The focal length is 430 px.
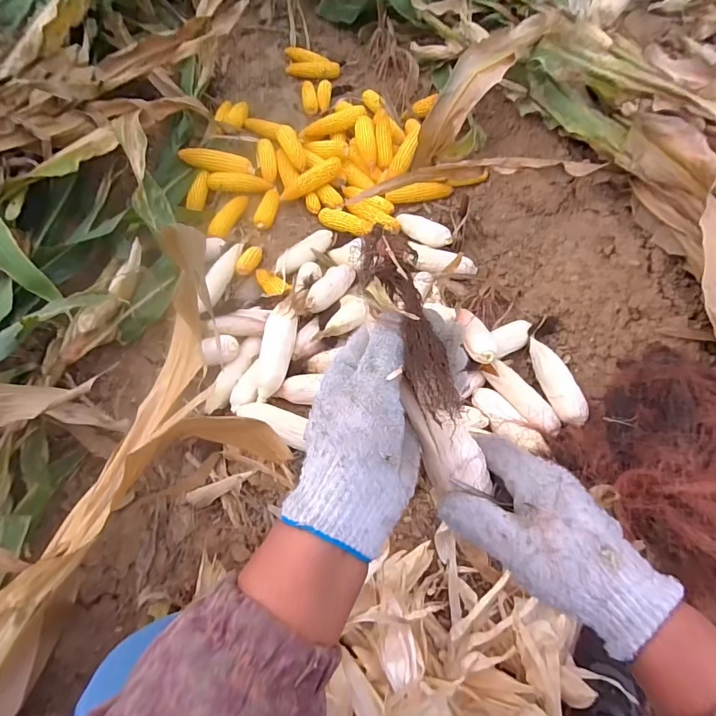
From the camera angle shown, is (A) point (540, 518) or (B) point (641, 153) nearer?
(A) point (540, 518)

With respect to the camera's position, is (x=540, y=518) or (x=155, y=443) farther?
(x=155, y=443)

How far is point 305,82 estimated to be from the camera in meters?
1.560

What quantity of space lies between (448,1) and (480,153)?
0.646 m

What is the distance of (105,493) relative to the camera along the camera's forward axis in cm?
49.6

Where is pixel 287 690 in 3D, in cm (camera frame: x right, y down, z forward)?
(-3.7, 17.3, 22.4)

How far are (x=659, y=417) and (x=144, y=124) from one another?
1.311 meters

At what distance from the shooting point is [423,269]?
101.8cm

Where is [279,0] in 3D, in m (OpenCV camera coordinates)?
(-0.339, -1.542, 1.849)

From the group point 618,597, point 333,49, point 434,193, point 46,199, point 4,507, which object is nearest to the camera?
point 618,597

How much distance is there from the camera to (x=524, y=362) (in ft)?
3.021

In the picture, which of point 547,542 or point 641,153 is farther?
point 641,153

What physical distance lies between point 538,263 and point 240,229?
775 mm

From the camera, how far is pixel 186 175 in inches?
49.27

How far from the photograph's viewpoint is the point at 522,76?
1153mm

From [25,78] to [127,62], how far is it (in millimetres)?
224

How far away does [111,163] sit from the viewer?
112.4cm

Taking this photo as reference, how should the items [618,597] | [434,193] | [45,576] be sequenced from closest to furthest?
[618,597] → [45,576] → [434,193]

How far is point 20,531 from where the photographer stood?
62.5cm

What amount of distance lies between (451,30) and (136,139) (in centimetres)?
106.6

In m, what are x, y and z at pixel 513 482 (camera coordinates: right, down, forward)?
(0.112, 0.090, 0.310)

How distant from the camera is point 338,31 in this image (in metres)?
1.900

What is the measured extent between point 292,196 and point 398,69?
0.804m
